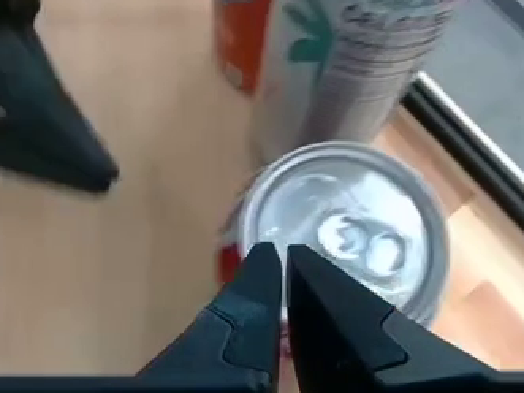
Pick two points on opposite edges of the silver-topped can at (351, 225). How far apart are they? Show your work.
Real size ≈ 5.4 cm
Opposite edges: (240, 202), (446, 245)
Apparent size = √((446 − 240)² + (245 − 202)²) = 210 px
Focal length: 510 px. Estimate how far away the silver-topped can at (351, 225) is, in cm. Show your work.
Distance from the camera = focal length × real size ÷ apparent size = 510 × 5.4 ÷ 210 = 13.1 cm
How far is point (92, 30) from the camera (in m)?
0.298
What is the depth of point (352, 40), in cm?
14.2
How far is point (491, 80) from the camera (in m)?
1.513
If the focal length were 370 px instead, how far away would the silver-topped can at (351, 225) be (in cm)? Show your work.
Distance from the camera = focal length × real size ÷ apparent size = 370 × 5.4 ÷ 210 = 9.5 cm
